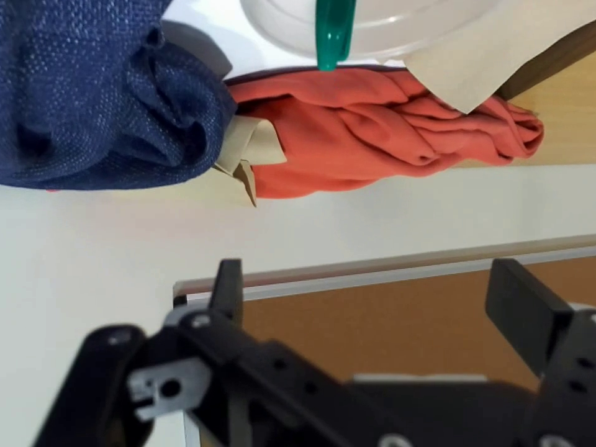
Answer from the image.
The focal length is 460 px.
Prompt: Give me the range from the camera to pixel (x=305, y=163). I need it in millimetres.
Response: 466 millimetres

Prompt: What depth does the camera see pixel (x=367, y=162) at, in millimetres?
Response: 472 millimetres

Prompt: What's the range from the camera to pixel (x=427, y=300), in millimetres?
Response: 817 millimetres

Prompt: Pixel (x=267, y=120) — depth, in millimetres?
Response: 412 millimetres

